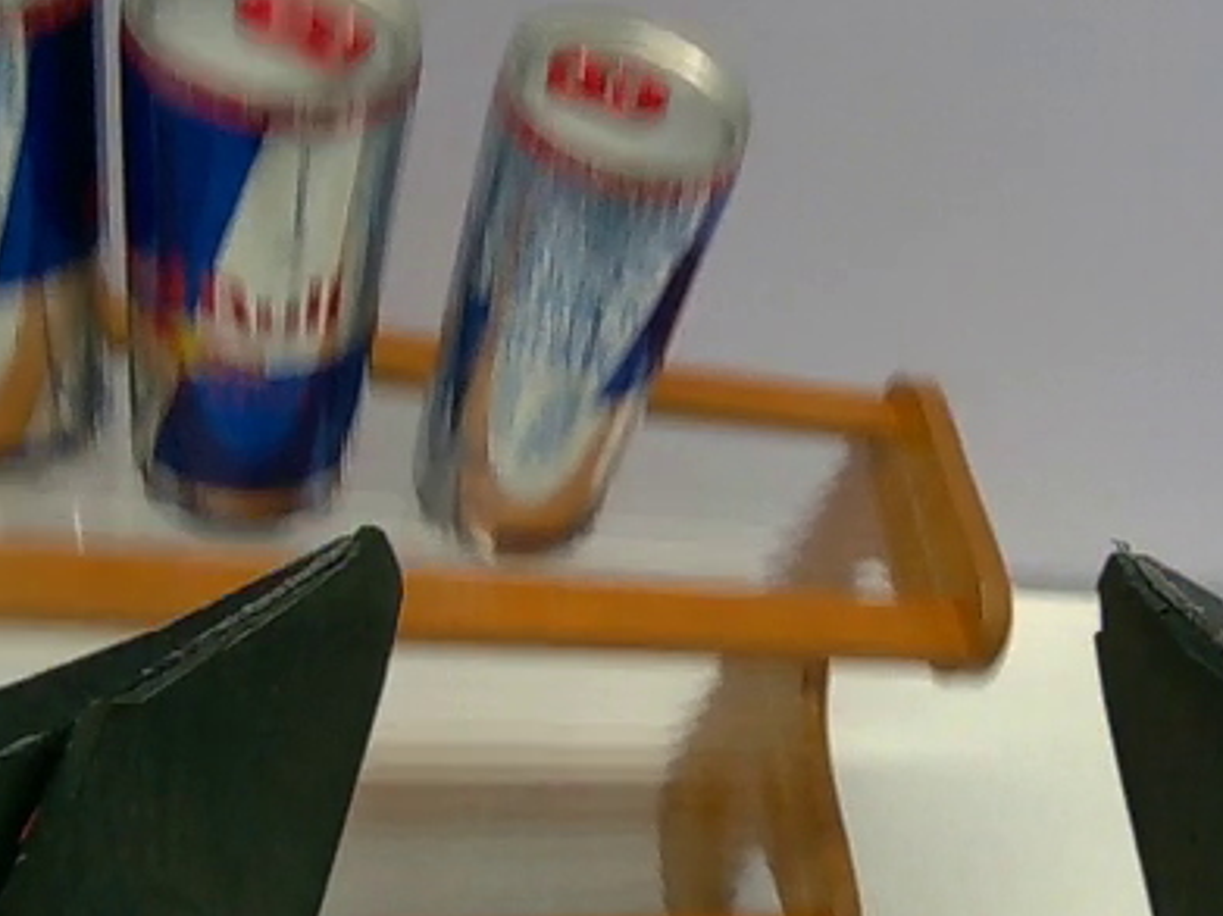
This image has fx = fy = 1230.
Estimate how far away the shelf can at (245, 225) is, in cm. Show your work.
Actual size ≈ 4.9 cm
Edges: (126, 225), (386, 225)
Apparent size = 386 - 126 = 260 px
Distance = focal length · actual size / apparent size = 1230 · 4.9 / 260 = 23.2 cm
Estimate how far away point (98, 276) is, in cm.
25.9
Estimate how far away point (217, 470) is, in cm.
28.2
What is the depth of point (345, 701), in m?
0.134
